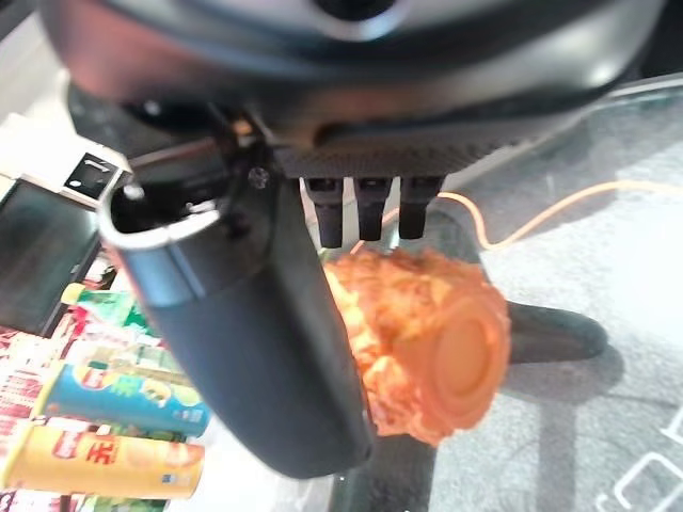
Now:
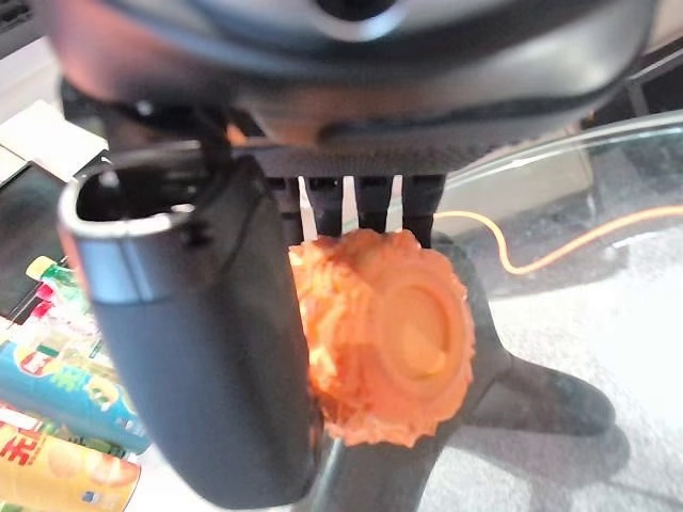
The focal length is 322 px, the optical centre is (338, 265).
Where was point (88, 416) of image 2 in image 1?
[149, 414]
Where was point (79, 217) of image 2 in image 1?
on the gripper
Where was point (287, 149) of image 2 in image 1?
on the gripper
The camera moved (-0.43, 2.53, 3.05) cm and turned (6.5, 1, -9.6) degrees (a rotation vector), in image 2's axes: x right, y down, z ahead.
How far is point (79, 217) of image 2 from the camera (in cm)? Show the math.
Match in image 1: it moves with the camera, so can't triangulate
Depth ≈ 4.7 cm
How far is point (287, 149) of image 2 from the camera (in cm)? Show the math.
Match in image 1: it moves with the camera, so can't triangulate
Depth ≈ 6.4 cm
